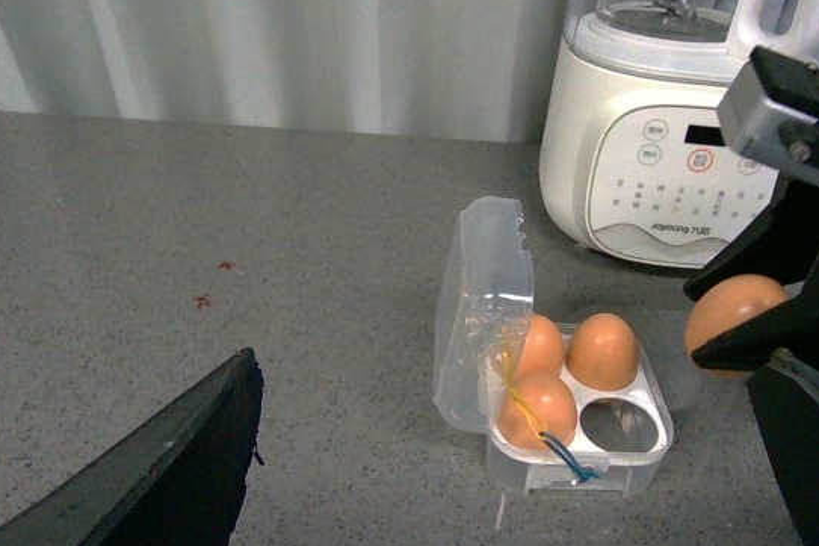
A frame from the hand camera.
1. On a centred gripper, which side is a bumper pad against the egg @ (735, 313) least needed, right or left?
left
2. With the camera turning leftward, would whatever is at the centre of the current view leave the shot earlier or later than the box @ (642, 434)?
later
